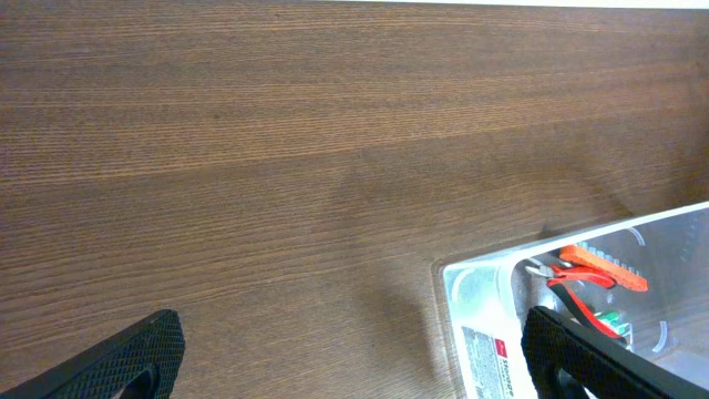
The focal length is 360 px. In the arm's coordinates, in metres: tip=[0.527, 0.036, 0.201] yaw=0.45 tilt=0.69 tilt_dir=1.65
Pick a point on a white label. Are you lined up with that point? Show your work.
White label: at (485, 348)
Spot straight below the gripper: (278, 286)
Offset right in the image ≈ 0.156 m
Offset up in the image ≈ -0.045 m
Image right, in the arm's axes = (cos(yaw), sin(yaw)) = (cos(0.45), sin(0.45)) = (0.900, 0.435)
Image up, in the arm's axes = (-sin(yaw), cos(yaw)) = (-0.435, 0.900)
Move = offset right × image right + offset up × image up = 0.156 × (0.900, 0.435) + (-0.045) × (-0.435, 0.900) = (0.160, 0.027) m
Target = tip + move = (0.527, 0.036) + (0.160, 0.027) = (0.687, 0.063) m
Distance to move = √(0.160² + 0.027²) = 0.162 m
Lined up (within 0.02 m)? 0.162 ≥ 0.02, so no
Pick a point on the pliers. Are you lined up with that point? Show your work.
Pliers: at (579, 273)
Spot straight below the gripper: (278, 286)
Offset right in the image ≈ 0.304 m
Offset up in the image ≈ 0.012 m
Image right, in the arm's axes = (cos(yaw), sin(yaw)) = (cos(0.45), sin(0.45)) = (0.900, 0.435)
Image up, in the arm's axes = (-sin(yaw), cos(yaw)) = (-0.435, 0.900)
Move = offset right × image right + offset up × image up = 0.304 × (0.900, 0.435) + 0.012 × (-0.435, 0.900) = (0.268, 0.143) m
Target = tip + move = (0.527, 0.036) + (0.268, 0.143) = (0.795, 0.179) m
Distance to move = √(0.268² + 0.143²) = 0.304 m
Lined up (within 0.02 m)? 0.304 ≥ 0.02, so no
